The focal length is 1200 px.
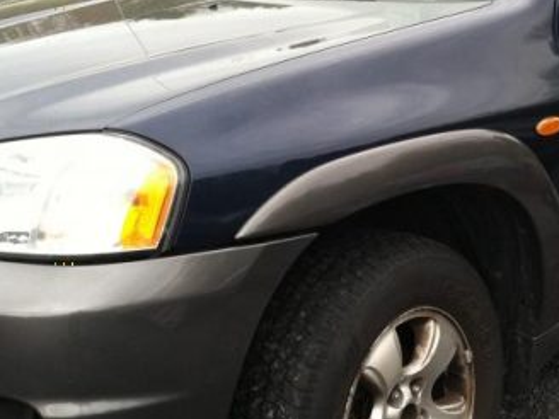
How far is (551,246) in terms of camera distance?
2.82 meters

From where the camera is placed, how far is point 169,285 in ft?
7.30

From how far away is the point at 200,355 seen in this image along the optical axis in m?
2.28

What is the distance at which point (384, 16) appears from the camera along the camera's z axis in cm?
282

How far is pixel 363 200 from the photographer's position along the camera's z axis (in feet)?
7.94

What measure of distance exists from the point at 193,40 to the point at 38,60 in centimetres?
34

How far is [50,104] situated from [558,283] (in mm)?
1289

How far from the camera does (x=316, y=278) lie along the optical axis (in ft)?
8.06

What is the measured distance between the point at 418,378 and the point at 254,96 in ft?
2.46

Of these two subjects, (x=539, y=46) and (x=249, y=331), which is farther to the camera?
(x=539, y=46)

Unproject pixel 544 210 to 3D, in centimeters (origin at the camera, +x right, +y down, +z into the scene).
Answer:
(62, 0, 278)

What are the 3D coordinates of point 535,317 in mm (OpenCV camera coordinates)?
(629, 266, 2908)

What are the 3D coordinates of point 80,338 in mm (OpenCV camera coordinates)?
(-351, 228, 2188)

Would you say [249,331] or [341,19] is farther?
[341,19]

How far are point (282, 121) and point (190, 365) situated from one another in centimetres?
50

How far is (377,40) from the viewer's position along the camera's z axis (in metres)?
2.61

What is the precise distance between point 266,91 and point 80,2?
122cm

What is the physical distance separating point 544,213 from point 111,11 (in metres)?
1.28

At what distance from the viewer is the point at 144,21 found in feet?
9.95

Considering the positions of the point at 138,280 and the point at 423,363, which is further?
the point at 423,363

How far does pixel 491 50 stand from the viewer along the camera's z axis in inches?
106
